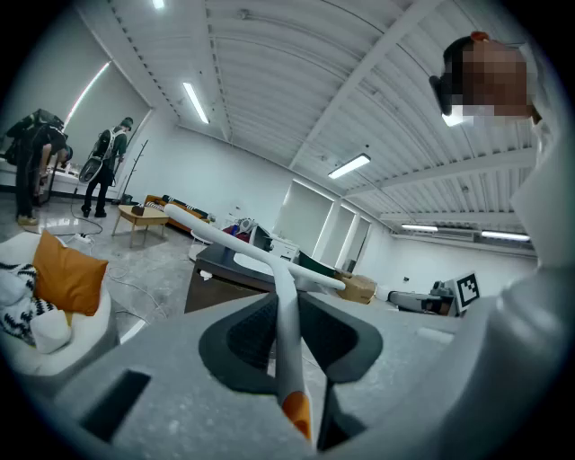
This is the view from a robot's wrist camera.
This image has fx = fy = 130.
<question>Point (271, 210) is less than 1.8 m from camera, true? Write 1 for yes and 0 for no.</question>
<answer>0</answer>
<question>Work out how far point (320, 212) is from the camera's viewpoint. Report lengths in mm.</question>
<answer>about 4344 mm</answer>
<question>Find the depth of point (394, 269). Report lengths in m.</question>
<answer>about 4.559 m</answer>
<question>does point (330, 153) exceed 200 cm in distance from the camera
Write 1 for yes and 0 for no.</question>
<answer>1</answer>
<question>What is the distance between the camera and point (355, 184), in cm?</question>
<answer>about 353.2 cm</answer>
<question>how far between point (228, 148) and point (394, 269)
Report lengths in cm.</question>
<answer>about 736.5 cm</answer>
